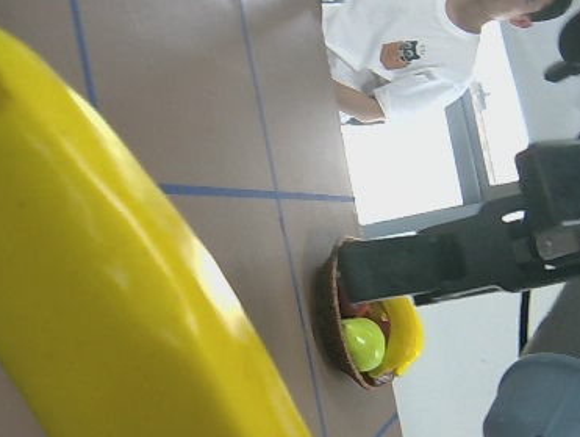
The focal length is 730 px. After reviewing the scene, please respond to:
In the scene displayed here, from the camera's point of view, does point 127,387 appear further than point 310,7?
No

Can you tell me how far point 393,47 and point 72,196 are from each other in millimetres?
2198

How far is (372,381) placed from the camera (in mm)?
1069

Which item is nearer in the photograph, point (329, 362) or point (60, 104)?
point (60, 104)

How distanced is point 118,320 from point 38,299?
1.5 cm

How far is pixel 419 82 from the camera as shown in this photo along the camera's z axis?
223.3cm

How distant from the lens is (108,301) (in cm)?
12.1

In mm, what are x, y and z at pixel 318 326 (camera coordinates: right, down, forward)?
(40, 154, 1037)

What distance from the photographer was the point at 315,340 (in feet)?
3.33

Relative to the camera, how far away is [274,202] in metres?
0.97

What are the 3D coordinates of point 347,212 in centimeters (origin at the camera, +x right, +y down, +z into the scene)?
(10.0, -1.0, 128.6)

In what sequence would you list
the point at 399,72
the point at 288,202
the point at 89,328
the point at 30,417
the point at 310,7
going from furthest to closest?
the point at 399,72, the point at 310,7, the point at 288,202, the point at 30,417, the point at 89,328

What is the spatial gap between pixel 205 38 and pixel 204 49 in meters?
0.02

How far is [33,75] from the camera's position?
5.15 inches

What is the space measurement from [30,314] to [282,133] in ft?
3.09

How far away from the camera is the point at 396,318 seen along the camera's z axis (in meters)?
1.05

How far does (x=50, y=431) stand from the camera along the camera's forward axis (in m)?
0.13

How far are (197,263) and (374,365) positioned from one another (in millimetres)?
932

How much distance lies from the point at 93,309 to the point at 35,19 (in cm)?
50.7

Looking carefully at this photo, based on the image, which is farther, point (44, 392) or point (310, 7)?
point (310, 7)

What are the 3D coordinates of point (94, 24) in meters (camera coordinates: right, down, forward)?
(-0.175, -0.174, 0.648)

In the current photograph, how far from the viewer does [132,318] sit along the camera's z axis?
122 millimetres

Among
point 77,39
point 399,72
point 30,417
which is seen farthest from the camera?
point 399,72
